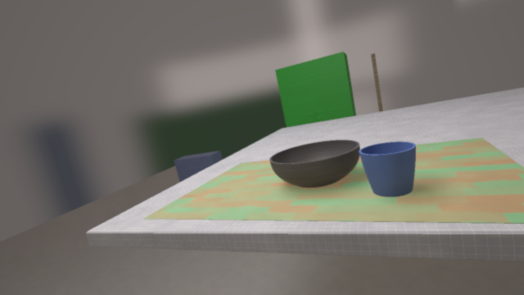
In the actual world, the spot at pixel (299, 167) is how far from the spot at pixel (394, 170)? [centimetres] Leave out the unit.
13.1
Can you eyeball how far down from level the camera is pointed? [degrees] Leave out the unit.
9
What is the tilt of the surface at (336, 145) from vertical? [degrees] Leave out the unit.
7
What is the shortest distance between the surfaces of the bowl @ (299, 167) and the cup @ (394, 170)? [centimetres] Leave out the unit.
2.5
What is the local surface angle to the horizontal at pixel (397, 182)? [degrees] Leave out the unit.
79
